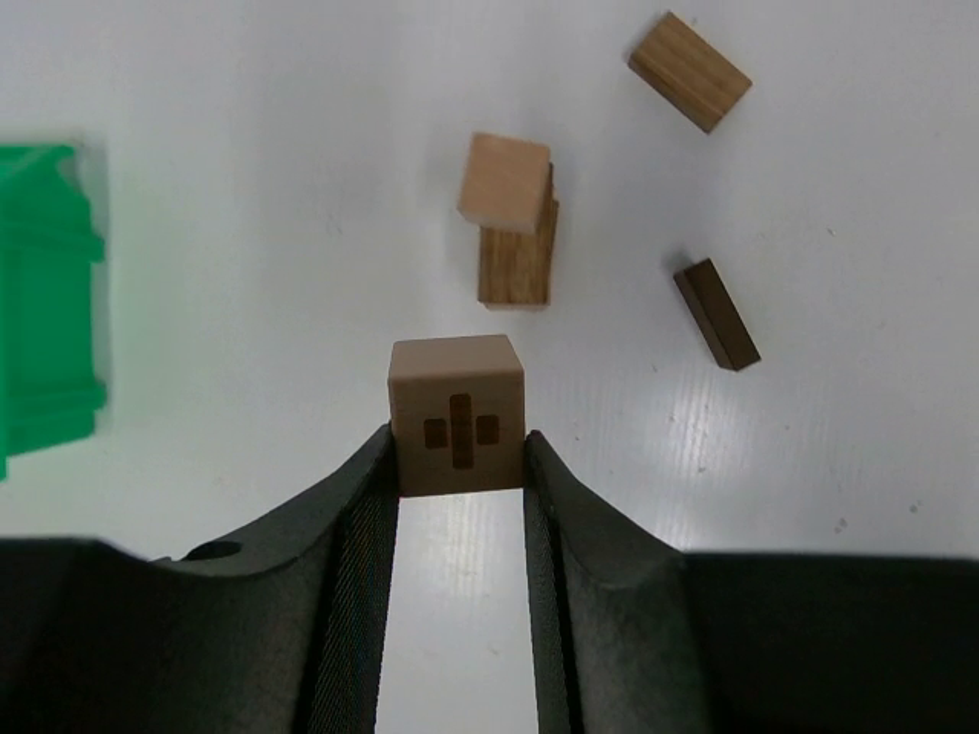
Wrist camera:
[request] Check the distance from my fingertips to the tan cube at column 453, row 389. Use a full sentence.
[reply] The gap from the gripper tips to the tan cube at column 453, row 389 is around 1.0 in.
